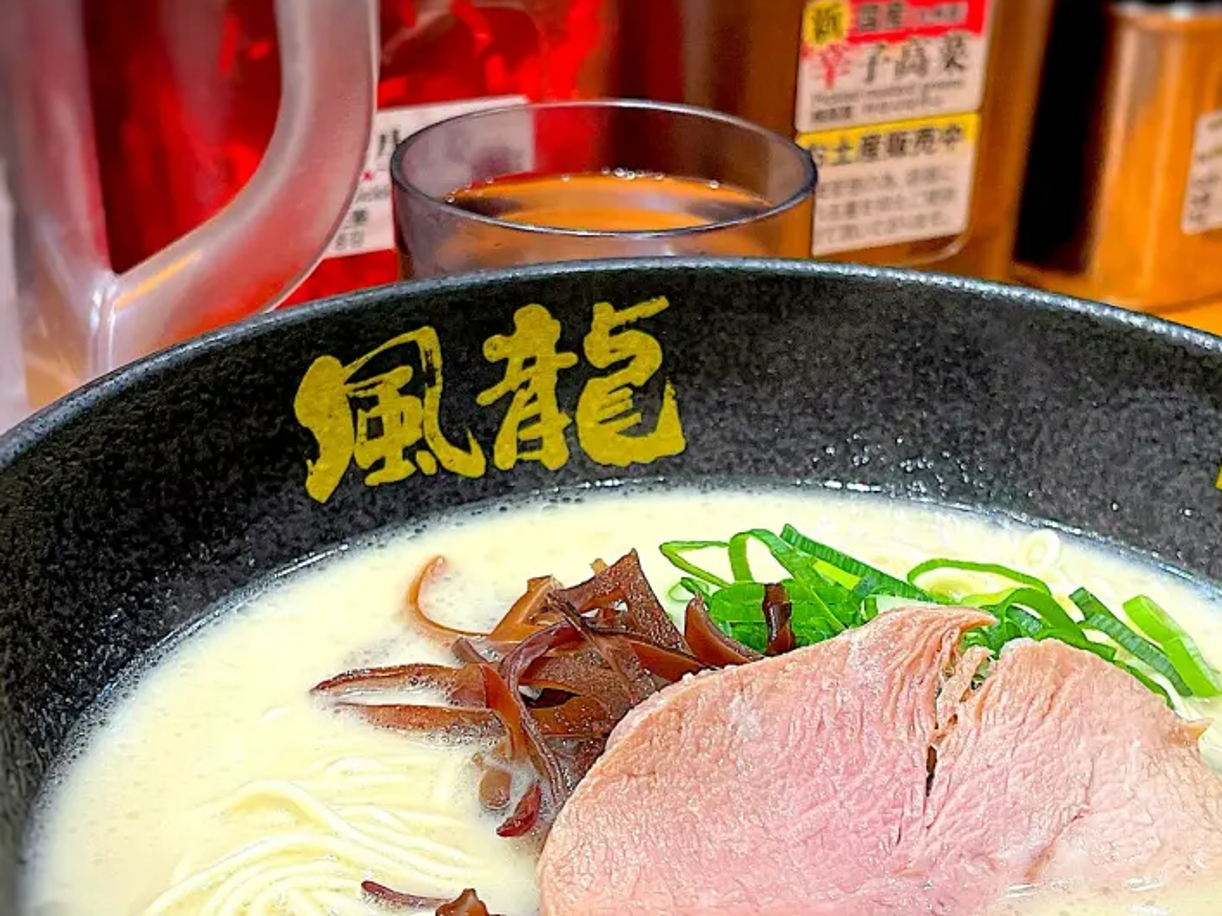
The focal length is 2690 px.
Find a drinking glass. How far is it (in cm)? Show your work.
Position in the image: (595, 187)
Edges: (394, 190), (816, 180)
Span in pixels = √((816 − 394)² + (190 − 180)²) = 422 px
Real span ≈ 6.9 cm
Distance = focal length × real span ÷ span in pixels = 2690 × 6.9 ÷ 422 = 44.0 cm
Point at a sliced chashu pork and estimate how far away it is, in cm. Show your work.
Position in the image: (868, 825)
Edges: (541, 887), (1200, 763)
Span in pixels = √((1200 − 541)² + (887 − 763)²) = 671 px
Real span ≈ 9.0 cm
Distance = focal length × real span ÷ span in pixels = 2690 × 9.0 ÷ 671 = 36.1 cm
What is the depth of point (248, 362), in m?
0.386
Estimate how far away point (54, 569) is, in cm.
36.5
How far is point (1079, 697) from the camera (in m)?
0.378
